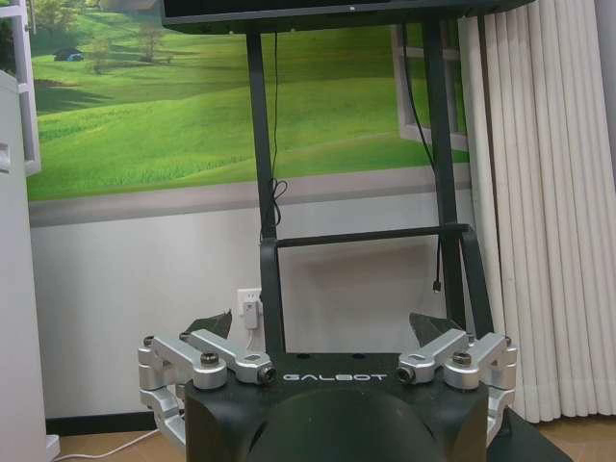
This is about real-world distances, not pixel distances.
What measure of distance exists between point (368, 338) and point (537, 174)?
68.4 cm

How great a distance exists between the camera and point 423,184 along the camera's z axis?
1180mm

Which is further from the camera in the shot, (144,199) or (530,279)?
(144,199)

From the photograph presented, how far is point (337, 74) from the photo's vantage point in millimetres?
1181

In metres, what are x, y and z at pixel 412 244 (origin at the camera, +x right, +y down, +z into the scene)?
(0.344, 0.033, 1.179)

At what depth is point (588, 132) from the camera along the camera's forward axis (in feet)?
3.372

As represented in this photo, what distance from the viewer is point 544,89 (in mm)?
1035

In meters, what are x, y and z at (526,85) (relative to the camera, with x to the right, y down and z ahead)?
(0.623, -0.417, 1.039)

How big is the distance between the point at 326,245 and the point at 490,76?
67.2cm

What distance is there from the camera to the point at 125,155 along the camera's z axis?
47.00 inches

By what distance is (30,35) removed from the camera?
3.921 ft

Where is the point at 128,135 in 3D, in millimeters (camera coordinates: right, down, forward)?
(-555, -316, 1193)

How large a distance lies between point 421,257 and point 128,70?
3.617 feet

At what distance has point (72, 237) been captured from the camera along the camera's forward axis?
3.930ft

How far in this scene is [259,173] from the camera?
3.463 feet

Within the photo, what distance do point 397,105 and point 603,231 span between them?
2.239ft

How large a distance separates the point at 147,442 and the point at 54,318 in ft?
1.618

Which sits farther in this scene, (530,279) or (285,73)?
(285,73)

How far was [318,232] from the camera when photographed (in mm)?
1188

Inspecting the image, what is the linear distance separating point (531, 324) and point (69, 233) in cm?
141.1
